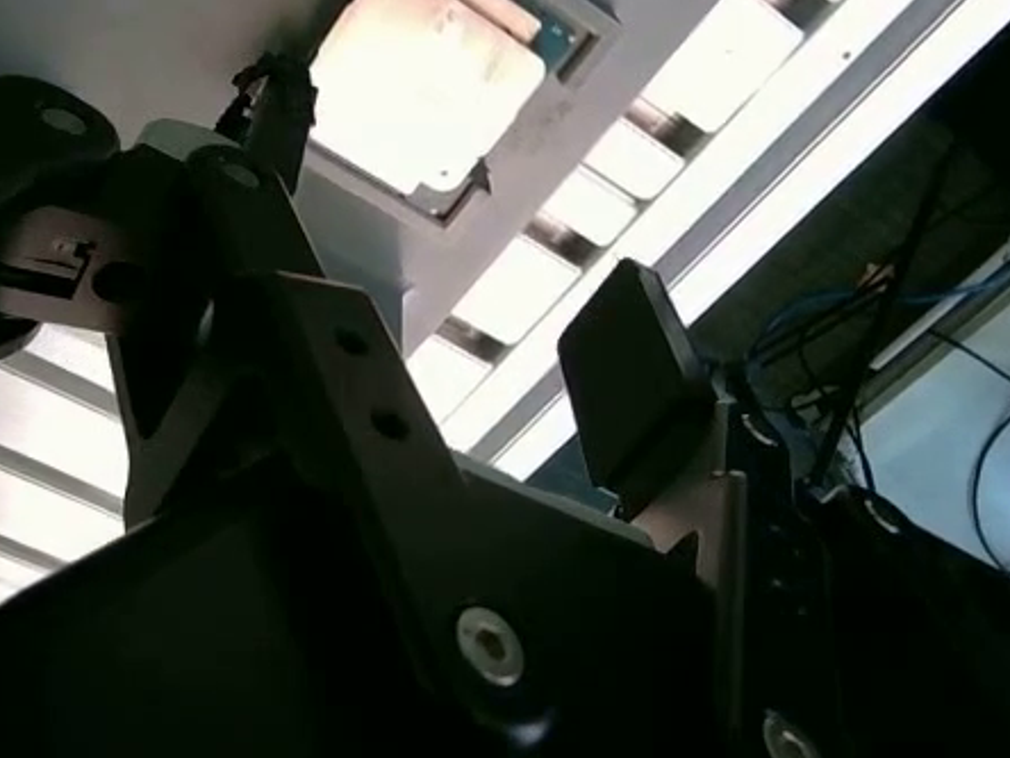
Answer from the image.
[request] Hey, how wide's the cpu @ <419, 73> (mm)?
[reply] Close to 43 mm.
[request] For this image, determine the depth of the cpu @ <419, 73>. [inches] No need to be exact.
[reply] 7 in or so.
